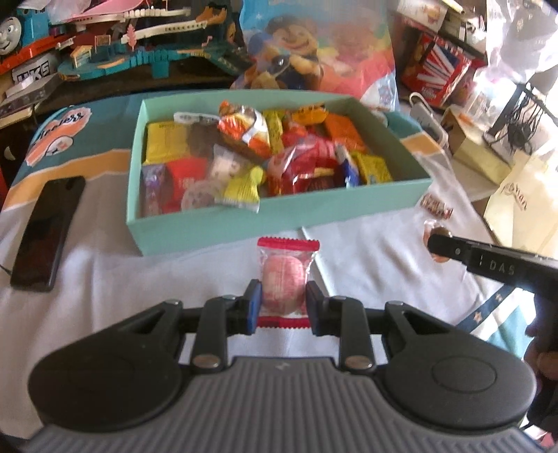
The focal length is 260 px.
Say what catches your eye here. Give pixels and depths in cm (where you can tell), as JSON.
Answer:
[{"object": "white cloth", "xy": [140, 278], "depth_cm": 22.6}, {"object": "dark phone", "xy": [47, 233]}, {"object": "mint box", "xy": [279, 212], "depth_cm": 26.3}, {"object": "pink sweet", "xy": [283, 278], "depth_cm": 14.2}]

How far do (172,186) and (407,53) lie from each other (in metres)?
0.985

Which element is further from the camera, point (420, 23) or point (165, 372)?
point (420, 23)

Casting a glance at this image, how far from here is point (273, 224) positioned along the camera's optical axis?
0.278m

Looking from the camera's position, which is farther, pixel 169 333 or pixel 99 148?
pixel 99 148

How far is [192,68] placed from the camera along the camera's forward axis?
1.687 feet

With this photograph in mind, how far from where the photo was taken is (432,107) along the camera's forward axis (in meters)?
0.738

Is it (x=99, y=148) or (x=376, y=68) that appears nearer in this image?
(x=99, y=148)

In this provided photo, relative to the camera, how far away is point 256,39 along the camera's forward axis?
1.459 ft

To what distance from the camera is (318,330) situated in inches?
3.99

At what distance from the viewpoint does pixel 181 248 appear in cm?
25.3

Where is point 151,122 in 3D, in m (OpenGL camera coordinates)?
(-0.206, 0.163, -0.354)

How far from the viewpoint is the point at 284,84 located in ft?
1.517

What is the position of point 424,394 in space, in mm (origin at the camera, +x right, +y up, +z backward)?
(33, -39, -43)

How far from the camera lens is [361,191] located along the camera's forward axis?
283mm

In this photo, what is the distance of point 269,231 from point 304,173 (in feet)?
0.289

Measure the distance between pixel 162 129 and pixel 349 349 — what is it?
37.5 centimetres

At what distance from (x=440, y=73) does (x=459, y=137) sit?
245 millimetres
